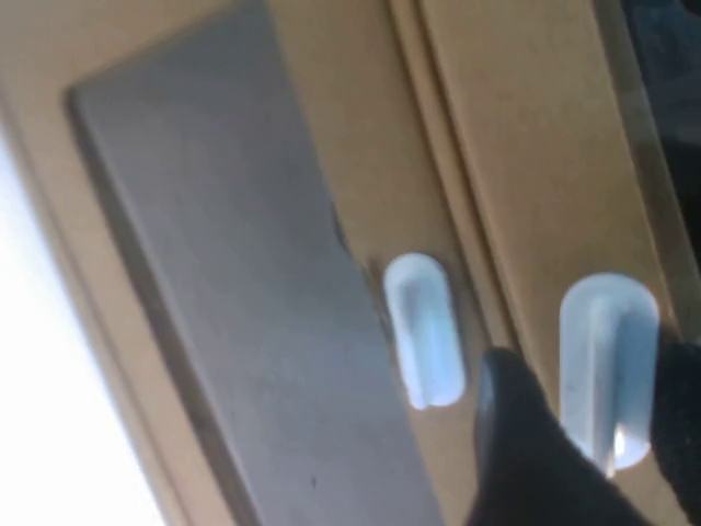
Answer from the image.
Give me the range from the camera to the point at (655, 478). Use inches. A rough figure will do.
5
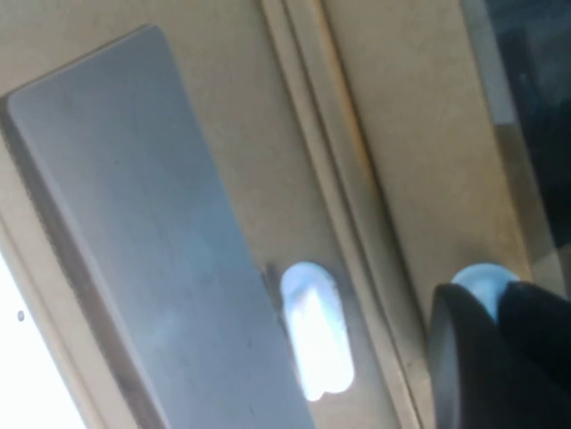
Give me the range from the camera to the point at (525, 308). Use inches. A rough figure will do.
4
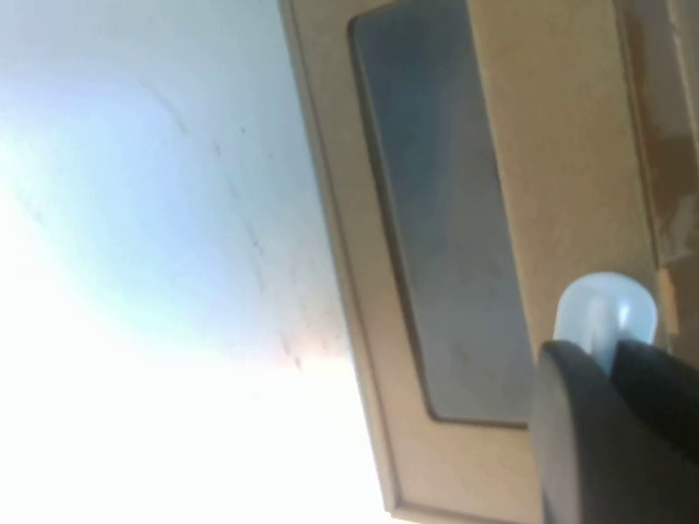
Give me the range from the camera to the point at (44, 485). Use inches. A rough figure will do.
8
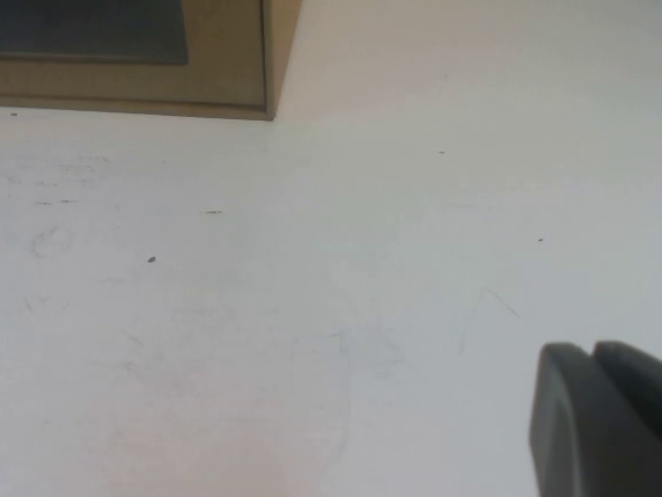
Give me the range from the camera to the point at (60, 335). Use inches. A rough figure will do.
12
